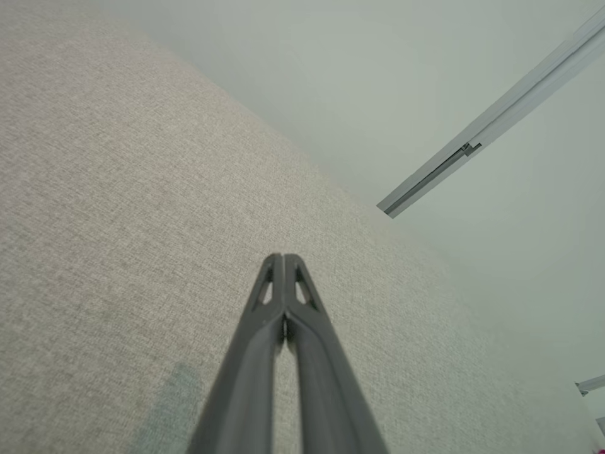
The depth of the spot at (x=372, y=127) is 67 cm.
The depth at the spot at (x=452, y=120) is 65 cm.
The distance between the lens and the spot at (x=559, y=374) is 53 cm.
The spot at (x=158, y=410) and the spot at (x=452, y=120) sit about 71 cm from each other.
